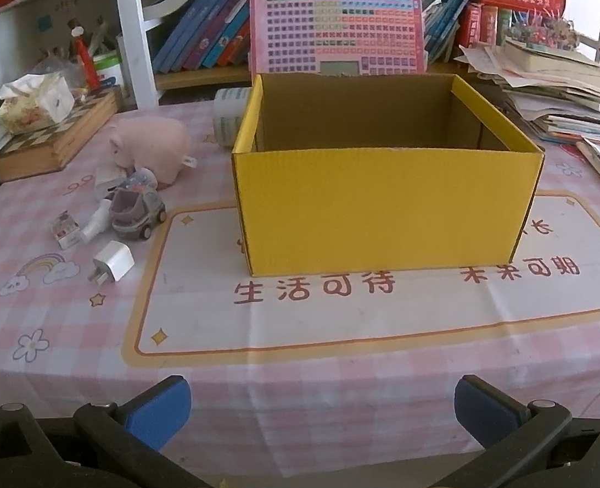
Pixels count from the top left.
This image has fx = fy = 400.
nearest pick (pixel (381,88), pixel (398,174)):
pixel (398,174)
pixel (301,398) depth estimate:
11.0 inches
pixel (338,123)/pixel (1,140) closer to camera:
pixel (338,123)
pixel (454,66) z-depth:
30.1 inches
